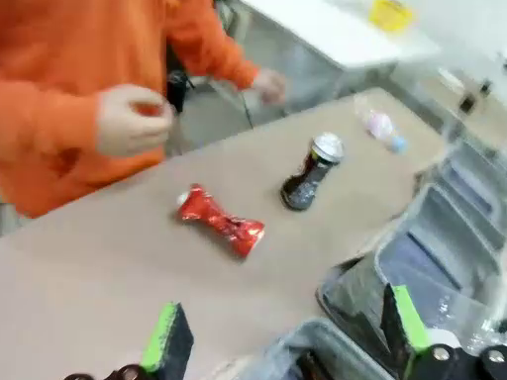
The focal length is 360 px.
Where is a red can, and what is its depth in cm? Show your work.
Pixel: (220, 223)
Endpoints: (181, 195), (256, 243)
Apparent size = sqrt((256 - 181)**2 + (243 - 195)**2) = 89 px
Physical size ~ 11.8 cm
Depth = focal length * physical size / apparent size = 360 * 11.8 / 89 = 47.7 cm
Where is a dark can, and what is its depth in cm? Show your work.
Pixel: (311, 170)
Endpoints: (288, 207), (336, 136)
Apparent size = sqrt((336 - 288)**2 + (207 - 136)**2) = 86 px
Physical size ~ 13.6 cm
Depth = focal length * physical size / apparent size = 360 * 13.6 / 86 = 56.9 cm
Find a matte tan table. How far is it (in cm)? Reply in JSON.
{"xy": [81, 262], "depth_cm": 40.1}
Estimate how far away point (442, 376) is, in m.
0.084
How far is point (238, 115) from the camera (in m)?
2.261
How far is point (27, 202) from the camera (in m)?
0.476
